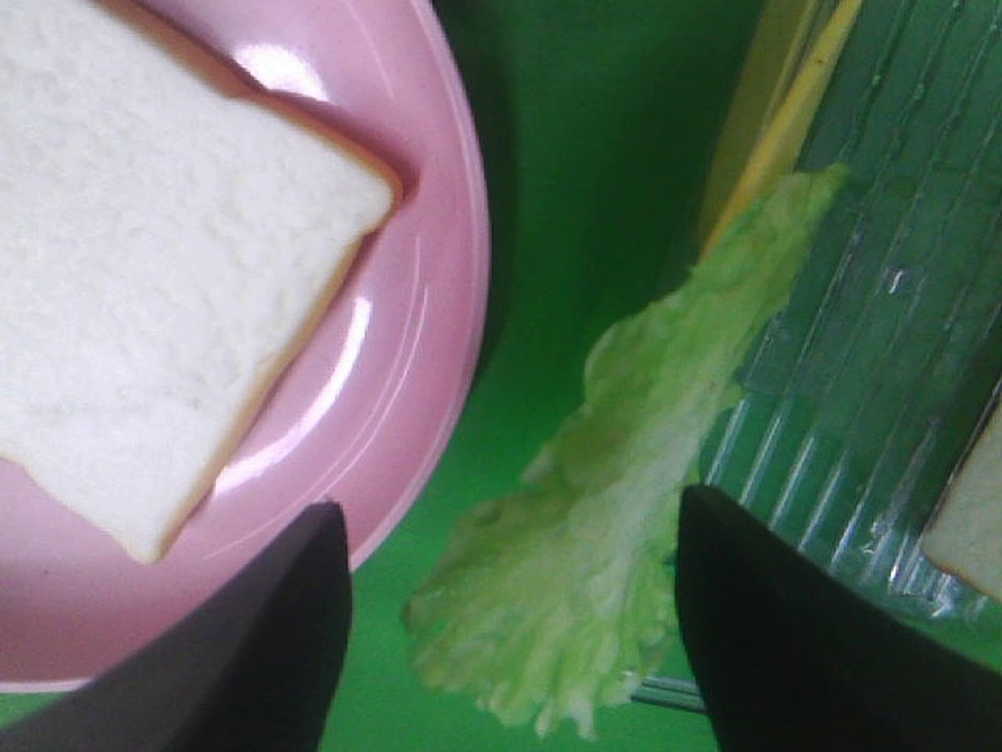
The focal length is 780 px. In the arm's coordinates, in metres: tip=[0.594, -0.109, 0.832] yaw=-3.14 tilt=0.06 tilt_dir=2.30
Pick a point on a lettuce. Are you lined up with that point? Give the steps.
Lettuce: pixel (627, 517)
Going straight down, the gripper lands at: (502, 550)
Error right in the picture ≈ 0.024 m
Error up in the picture ≈ -0.011 m, after correcting for the viewing angle (in raw pixels, the point is above the landing spot)
Picture right, in the arm's axes = (cos(yaw), sin(yaw)) = (cos(-3.14), sin(-3.14)) = (-1.000, -0.002)
Picture up, in the arm's axes = (-sin(yaw), cos(yaw)) = (0.002, -1.000)
Move = error right * picture right + error up * picture up = 0.024 * (-1.000, -0.002) + (-0.011) * (0.002, -1.000) = (-0.024, 0.011) m
Target = tip + move = (0.594, -0.109) + (-0.024, 0.011) = (0.570, -0.098) m
Length of the move = sqrt((-0.024)^2 + 0.011^2) = 0.026 m
Lined up (within 0.02 m)? 0.026 >= 0.02, so no
